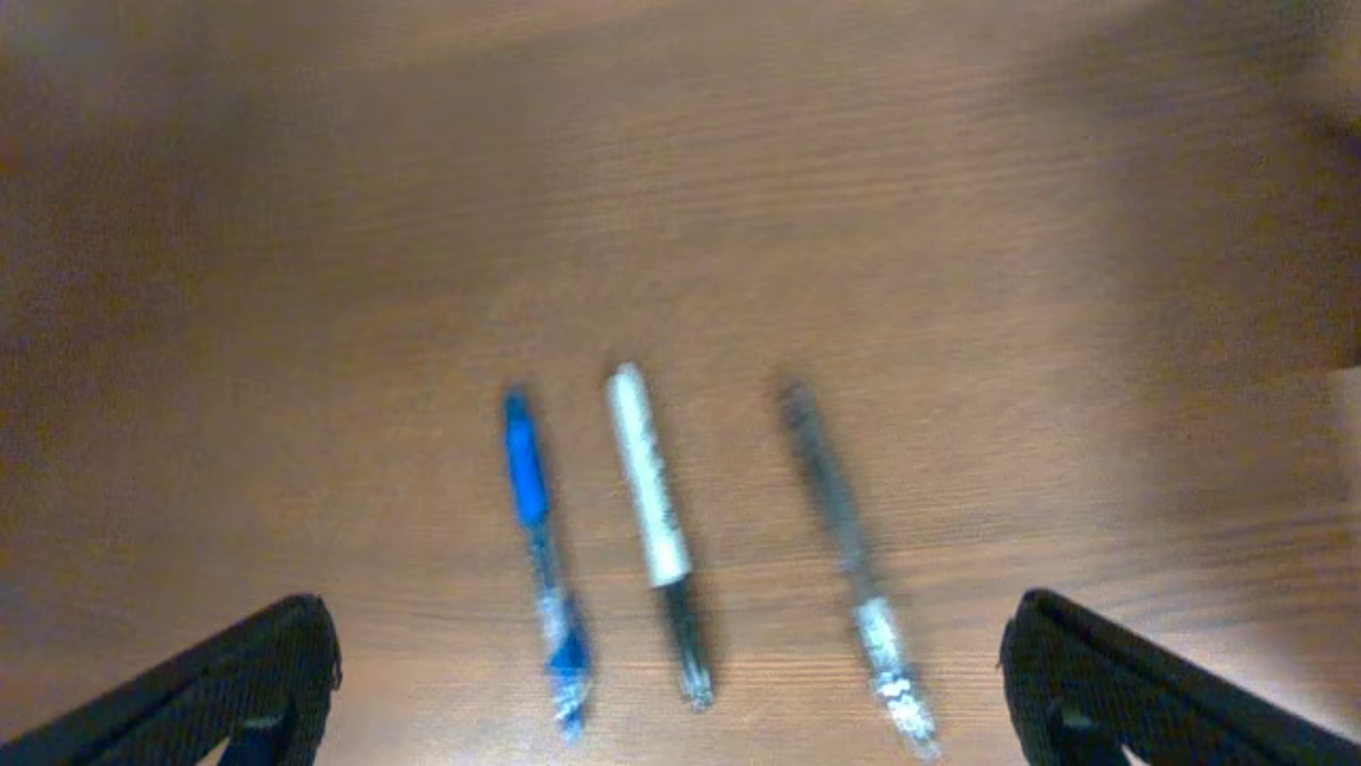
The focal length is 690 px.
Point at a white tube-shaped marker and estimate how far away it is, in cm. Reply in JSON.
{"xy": [645, 467], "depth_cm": 27.7}
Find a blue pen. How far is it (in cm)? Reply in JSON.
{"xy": [564, 635], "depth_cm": 28.2}
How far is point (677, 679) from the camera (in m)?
0.276
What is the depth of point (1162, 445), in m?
0.244
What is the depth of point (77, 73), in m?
0.381
